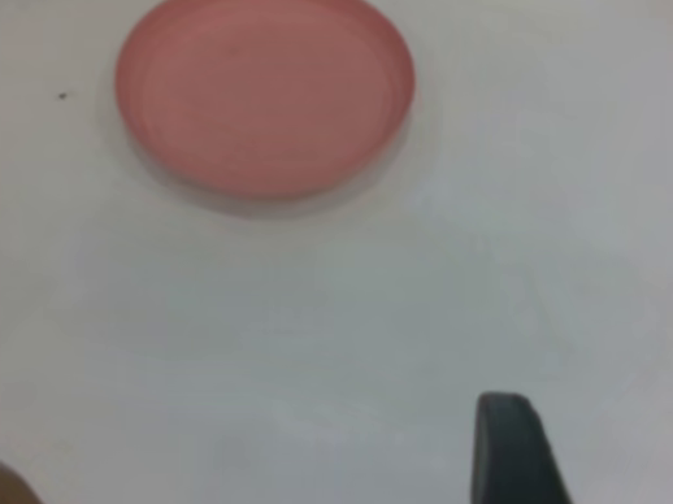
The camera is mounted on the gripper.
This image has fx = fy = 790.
Compare the depth of pixel (369, 75) and pixel (126, 244); which is closer to the camera?
[A] pixel (369, 75)
[B] pixel (126, 244)
[B] pixel (126, 244)
Compare the depth of pixel (73, 87) and pixel (64, 444); which is closer to the camera?
[A] pixel (73, 87)
[B] pixel (64, 444)
[B] pixel (64, 444)
Find the distance between pixel (516, 146) and the camera.
[A] 1516 mm
[B] 917 mm
[C] 555 mm
[C] 555 mm
What's the camera depth reading for pixel (65, 31)?
[A] 572 mm
[B] 381 mm
[C] 169 mm
[D] 254 mm
[A] 572 mm
please estimate depth for pixel (259, 242)
[A] 498 mm
[B] 986 mm
[A] 498 mm
how far pixel (64, 444) from pixel (73, 87)
[A] 253 mm
[B] 131 mm
[A] 253 mm
Pixel (259, 242) and pixel (516, 146): distance?
[A] 336 mm
[B] 576 mm
[C] 195 mm
[C] 195 mm
